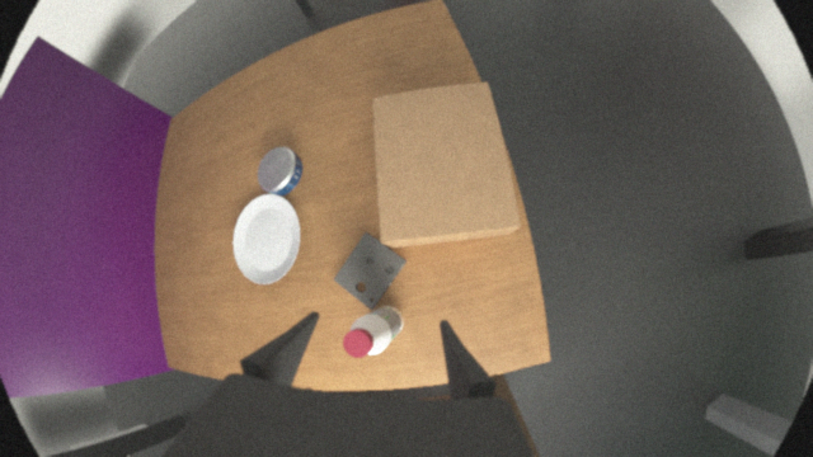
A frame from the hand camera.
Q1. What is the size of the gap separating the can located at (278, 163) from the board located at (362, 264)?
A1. 158 millimeters.

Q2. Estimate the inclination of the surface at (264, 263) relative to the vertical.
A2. 89°.

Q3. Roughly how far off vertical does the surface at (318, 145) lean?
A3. 90°.

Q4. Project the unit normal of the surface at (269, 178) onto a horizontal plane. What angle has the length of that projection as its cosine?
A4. 90°.

